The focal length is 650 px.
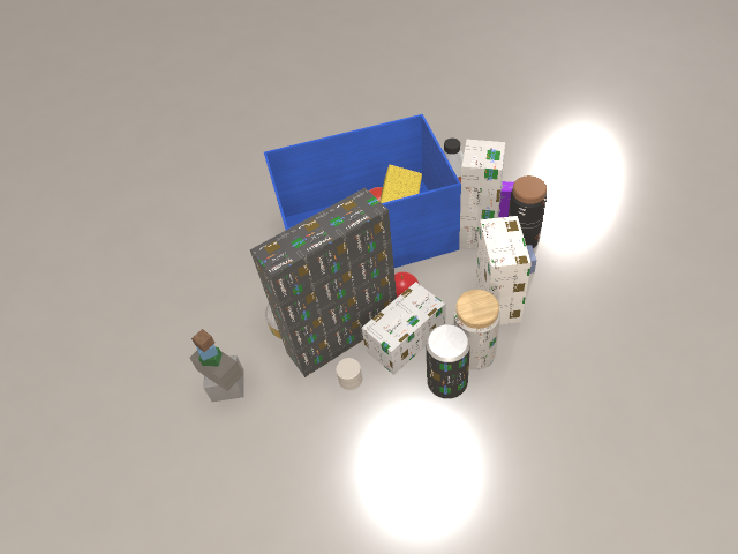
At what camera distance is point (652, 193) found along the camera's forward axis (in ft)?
4.133

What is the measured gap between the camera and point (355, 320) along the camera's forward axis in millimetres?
1054

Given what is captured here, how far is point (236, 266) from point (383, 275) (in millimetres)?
348

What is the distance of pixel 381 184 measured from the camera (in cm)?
130.4

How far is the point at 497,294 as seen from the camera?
103.2 centimetres

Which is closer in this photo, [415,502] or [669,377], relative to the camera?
[415,502]

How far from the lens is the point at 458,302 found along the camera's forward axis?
97.2 cm

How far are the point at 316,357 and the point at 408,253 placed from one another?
264 mm

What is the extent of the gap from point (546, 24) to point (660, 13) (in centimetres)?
30.5

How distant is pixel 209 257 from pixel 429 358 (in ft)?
1.700

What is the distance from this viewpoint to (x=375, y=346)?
1045mm

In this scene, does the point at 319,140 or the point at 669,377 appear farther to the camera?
the point at 319,140

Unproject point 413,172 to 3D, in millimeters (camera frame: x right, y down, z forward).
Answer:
(84, -196, 1215)

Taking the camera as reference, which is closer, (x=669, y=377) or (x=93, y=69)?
(x=669, y=377)

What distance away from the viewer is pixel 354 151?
1.223 m

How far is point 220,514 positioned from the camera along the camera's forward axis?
3.114 ft

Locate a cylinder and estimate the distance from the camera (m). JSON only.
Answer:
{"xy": [348, 373], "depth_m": 1.028}

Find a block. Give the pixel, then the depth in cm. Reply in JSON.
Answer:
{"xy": [220, 372], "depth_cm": 99.1}

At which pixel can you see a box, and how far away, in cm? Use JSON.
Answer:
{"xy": [403, 327], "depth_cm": 103.1}

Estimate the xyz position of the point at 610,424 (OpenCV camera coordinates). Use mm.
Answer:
(371, 226, 973)
